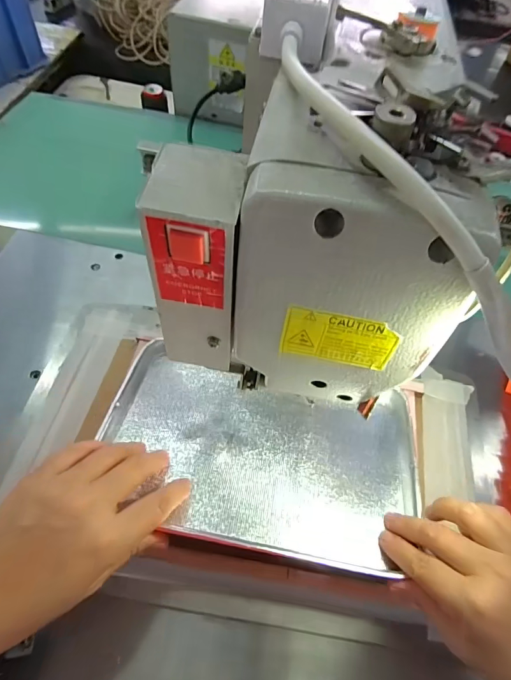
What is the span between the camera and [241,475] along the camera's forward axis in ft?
1.05

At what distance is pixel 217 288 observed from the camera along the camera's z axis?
0.20m

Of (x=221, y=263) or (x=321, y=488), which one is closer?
(x=221, y=263)

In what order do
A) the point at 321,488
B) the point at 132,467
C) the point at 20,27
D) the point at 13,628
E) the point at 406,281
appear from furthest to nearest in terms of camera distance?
the point at 20,27 > the point at 321,488 > the point at 132,467 > the point at 13,628 > the point at 406,281

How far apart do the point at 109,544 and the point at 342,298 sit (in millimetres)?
197

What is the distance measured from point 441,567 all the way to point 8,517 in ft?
0.88

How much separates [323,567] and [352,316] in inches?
8.17

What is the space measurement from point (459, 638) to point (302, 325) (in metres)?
0.23

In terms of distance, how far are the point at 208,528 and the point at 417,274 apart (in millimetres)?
232

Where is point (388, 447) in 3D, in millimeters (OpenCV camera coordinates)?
(122, 99, 347)

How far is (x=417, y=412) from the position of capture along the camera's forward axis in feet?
1.25

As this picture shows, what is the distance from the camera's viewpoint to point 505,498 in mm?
357

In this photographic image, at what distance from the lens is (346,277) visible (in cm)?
17.8

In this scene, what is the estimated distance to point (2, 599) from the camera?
0.20 m

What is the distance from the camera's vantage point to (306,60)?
240 mm

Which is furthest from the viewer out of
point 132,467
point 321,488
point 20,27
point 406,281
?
point 20,27

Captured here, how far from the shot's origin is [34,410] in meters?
0.36

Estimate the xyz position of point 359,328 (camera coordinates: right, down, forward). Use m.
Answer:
(0.053, -0.006, 0.198)

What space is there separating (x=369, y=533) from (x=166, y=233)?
0.27 m

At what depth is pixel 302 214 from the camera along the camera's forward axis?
16.2cm

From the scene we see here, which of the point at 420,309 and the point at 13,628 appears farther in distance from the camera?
the point at 13,628

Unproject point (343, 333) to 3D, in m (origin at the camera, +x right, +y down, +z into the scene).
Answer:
(0.046, -0.003, 0.202)

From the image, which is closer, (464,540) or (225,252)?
(225,252)
